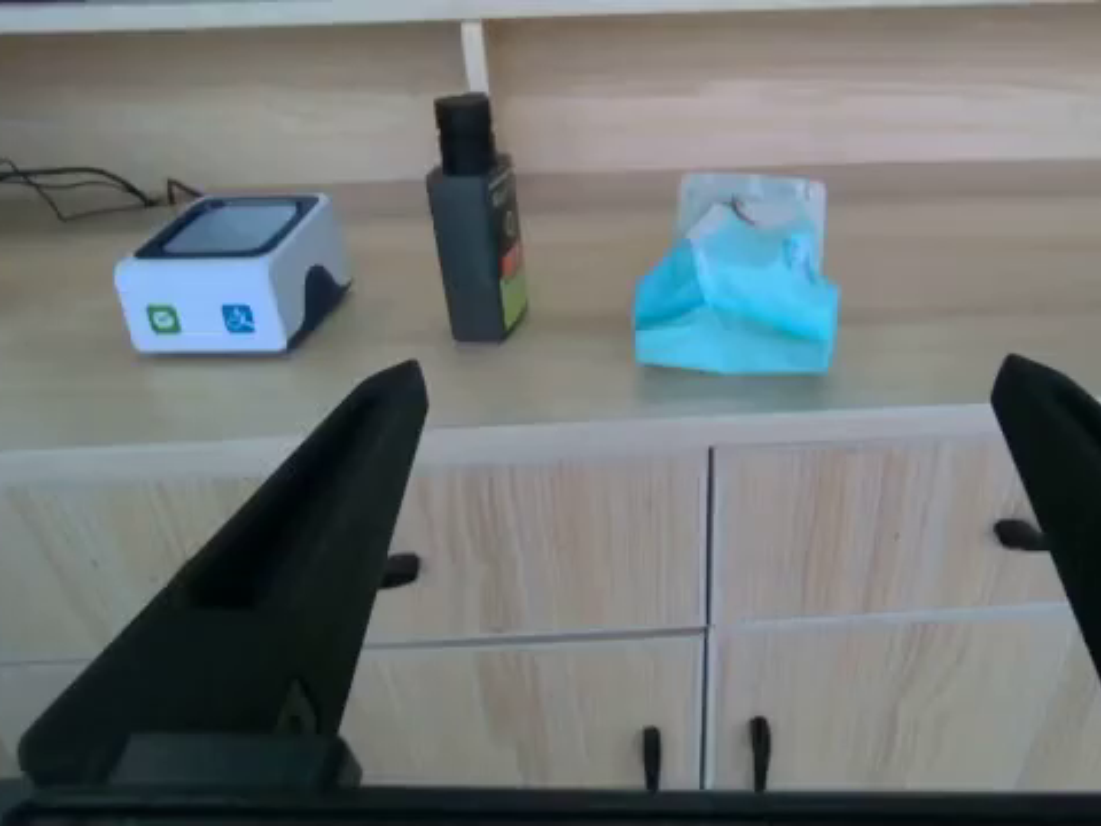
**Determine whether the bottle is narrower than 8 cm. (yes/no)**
Yes

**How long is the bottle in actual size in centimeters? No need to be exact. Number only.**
13

